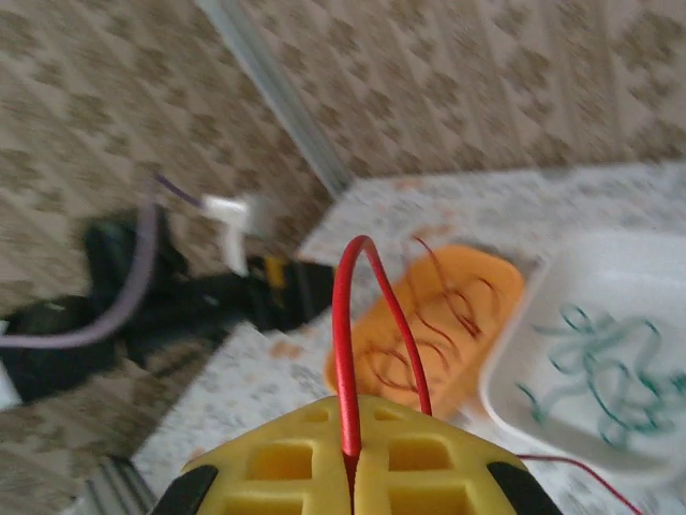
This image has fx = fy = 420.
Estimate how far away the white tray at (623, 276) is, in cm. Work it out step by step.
Actual size ≈ 22.6 cm
Edges: (583, 236), (583, 460)
Apparent size = 460 − 236 = 224 px
Depth = focal length × actual size / apparent size = 420 × 22.6 / 224 = 42.4 cm
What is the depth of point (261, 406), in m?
0.62
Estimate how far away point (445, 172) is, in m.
0.81
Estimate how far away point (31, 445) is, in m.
0.66
